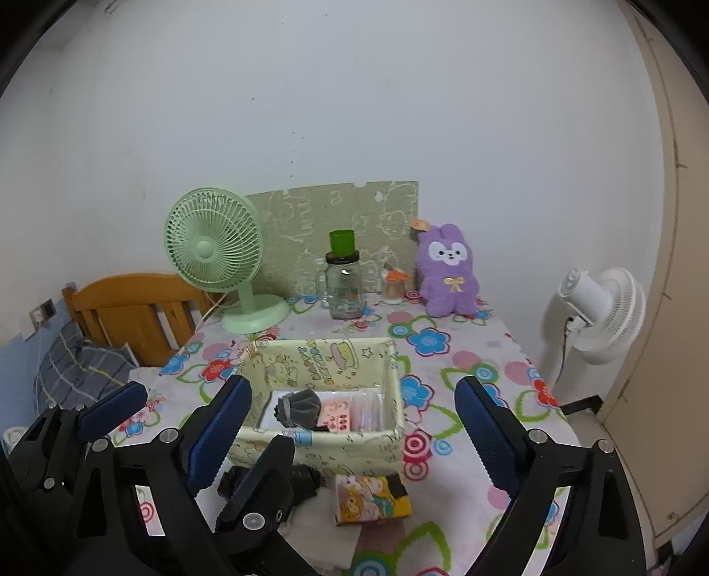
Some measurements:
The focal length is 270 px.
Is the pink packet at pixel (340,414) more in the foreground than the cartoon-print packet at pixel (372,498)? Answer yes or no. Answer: no
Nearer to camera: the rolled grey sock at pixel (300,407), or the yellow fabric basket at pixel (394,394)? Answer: the yellow fabric basket
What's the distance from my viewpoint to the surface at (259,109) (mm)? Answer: 509 millimetres
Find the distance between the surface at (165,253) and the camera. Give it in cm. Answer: 67.8 centimetres
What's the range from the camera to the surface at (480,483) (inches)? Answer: 9.1 inches
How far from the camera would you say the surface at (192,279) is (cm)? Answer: 48.0 centimetres
